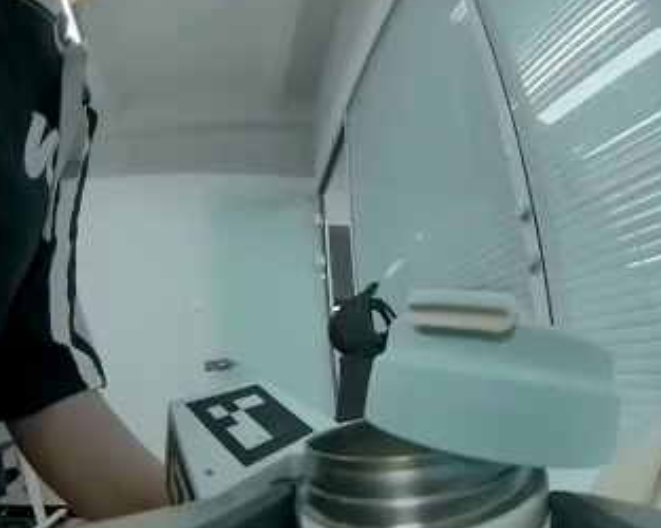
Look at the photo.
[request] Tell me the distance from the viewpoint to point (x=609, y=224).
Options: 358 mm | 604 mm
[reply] 358 mm
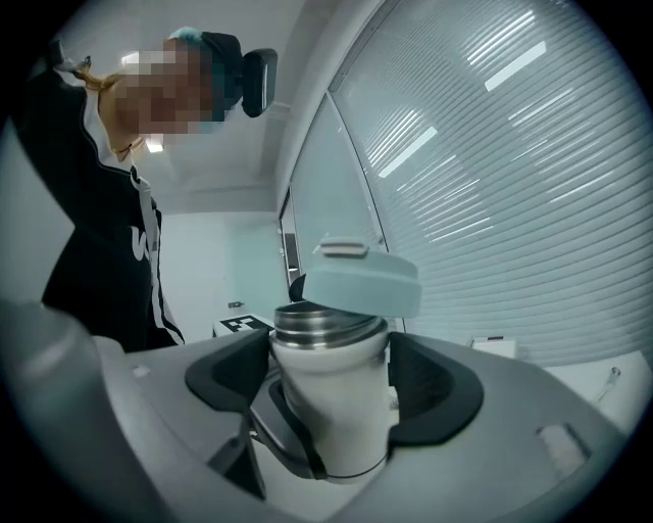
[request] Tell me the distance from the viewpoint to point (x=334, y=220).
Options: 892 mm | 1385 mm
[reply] 892 mm
